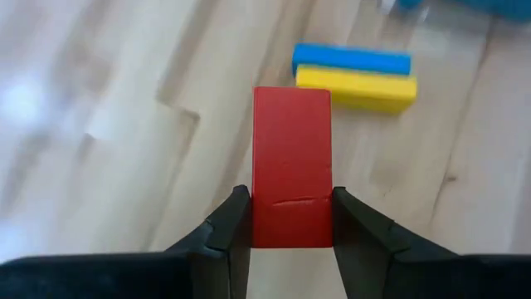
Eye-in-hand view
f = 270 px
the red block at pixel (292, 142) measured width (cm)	2.8
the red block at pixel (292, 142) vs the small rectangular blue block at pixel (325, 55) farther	small rectangular blue block
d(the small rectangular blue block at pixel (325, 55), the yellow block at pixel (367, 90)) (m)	0.036
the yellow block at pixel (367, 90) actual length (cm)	7.4
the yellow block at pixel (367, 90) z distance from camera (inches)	6.7
